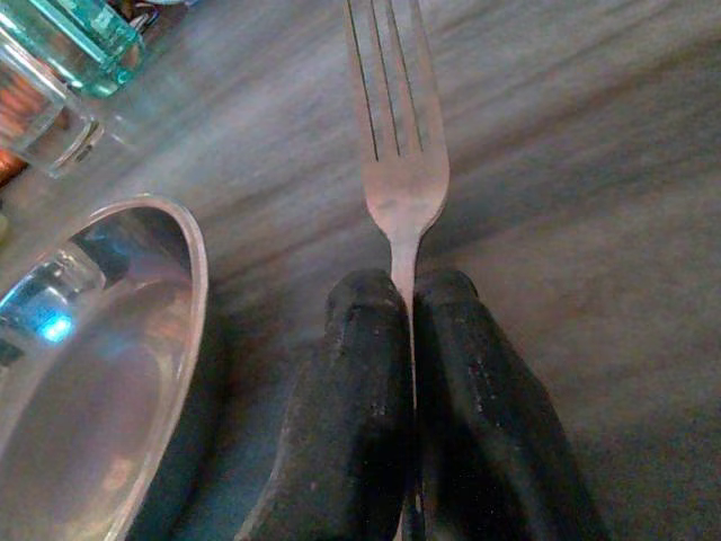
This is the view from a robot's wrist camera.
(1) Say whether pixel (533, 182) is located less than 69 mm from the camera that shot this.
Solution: Nope
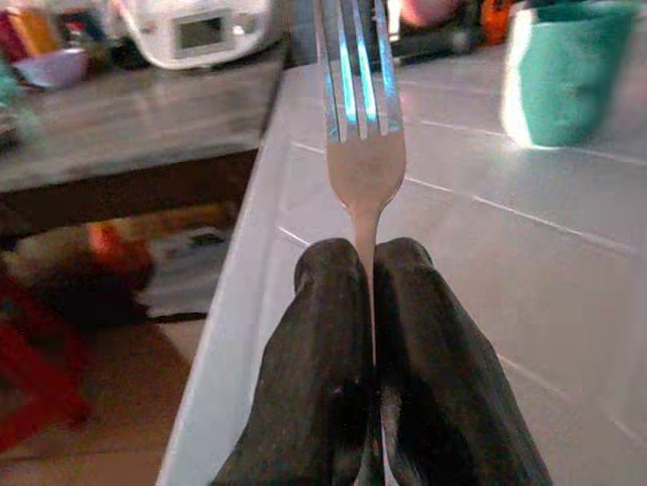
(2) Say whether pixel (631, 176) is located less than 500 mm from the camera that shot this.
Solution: Yep
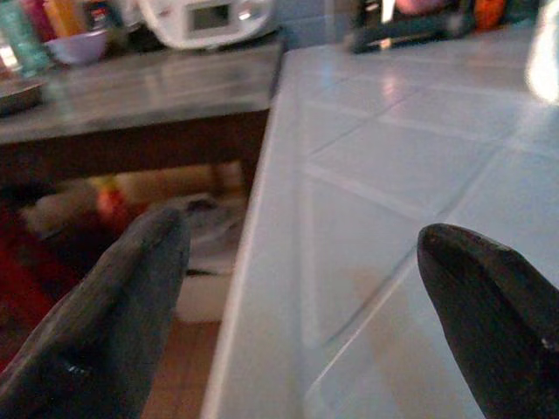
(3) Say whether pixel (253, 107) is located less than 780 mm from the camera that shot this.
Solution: Yep
